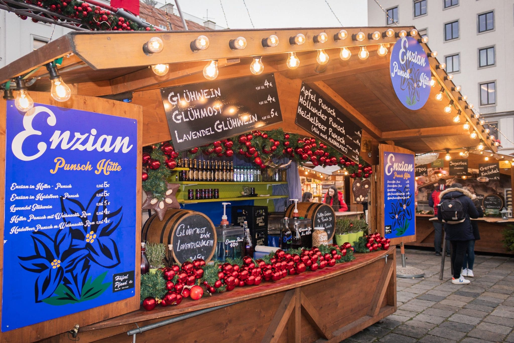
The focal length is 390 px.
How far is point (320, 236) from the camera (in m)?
3.82
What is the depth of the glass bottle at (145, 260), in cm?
248.4
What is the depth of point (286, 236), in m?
3.80
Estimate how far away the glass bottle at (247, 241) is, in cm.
345.1
